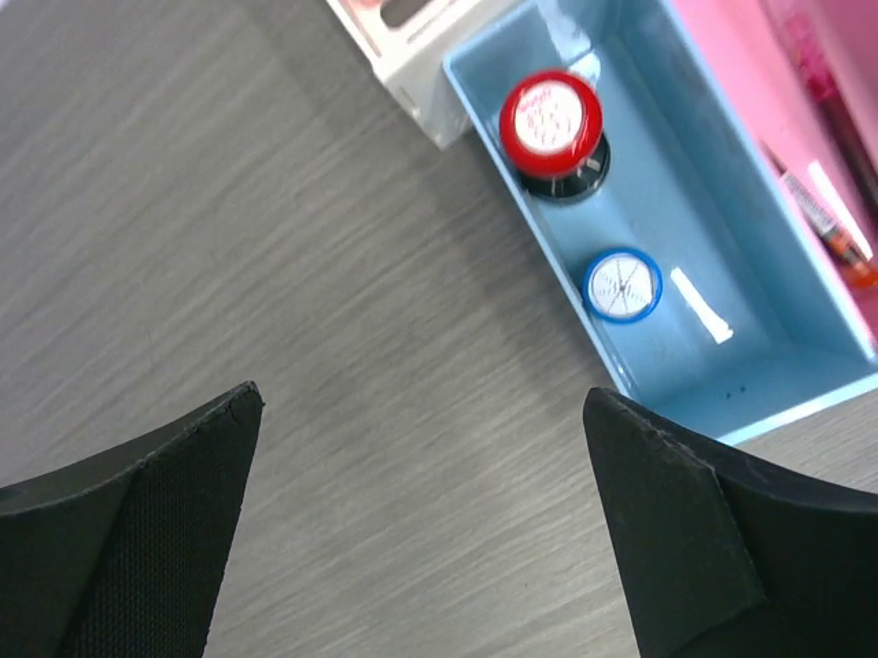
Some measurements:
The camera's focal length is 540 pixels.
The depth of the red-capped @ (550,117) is 17.9cm.
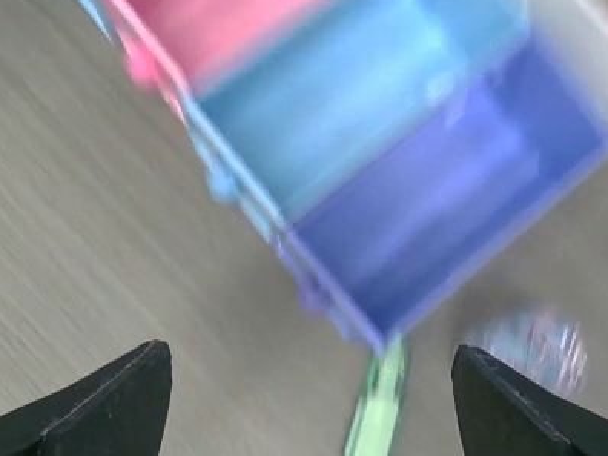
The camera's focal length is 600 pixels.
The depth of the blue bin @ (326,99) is 35.6cm.
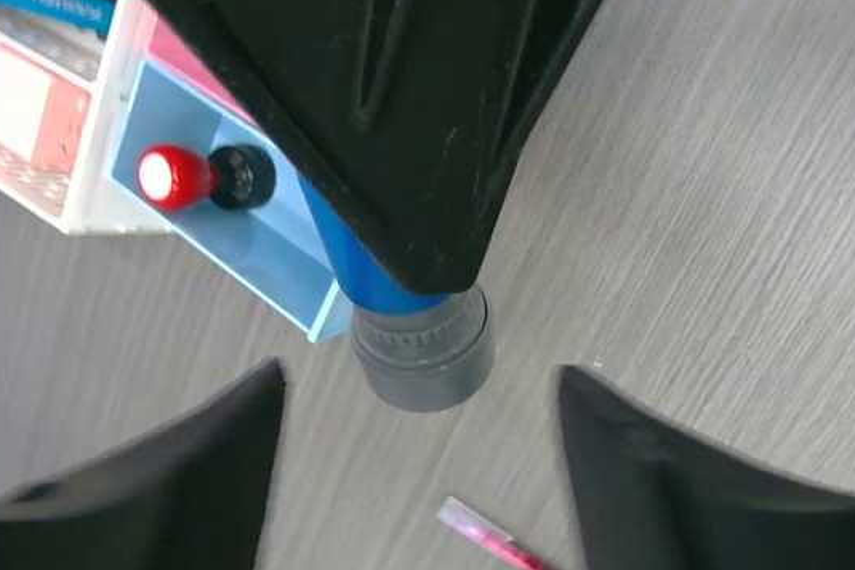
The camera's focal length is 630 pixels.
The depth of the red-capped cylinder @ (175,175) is 33.0cm.
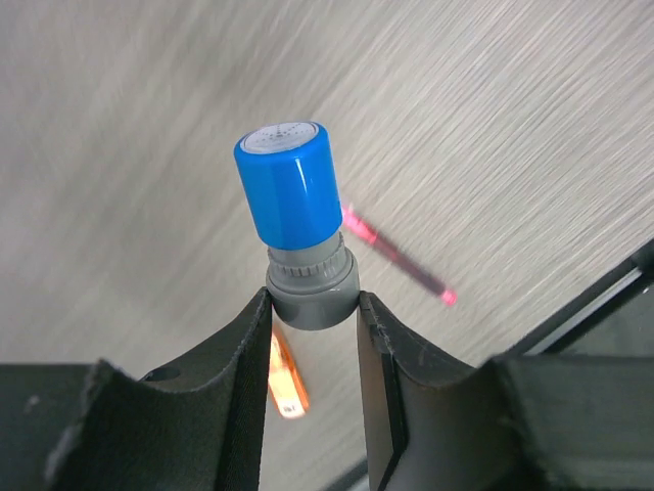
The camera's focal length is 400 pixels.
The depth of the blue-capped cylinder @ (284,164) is 10.8cm.
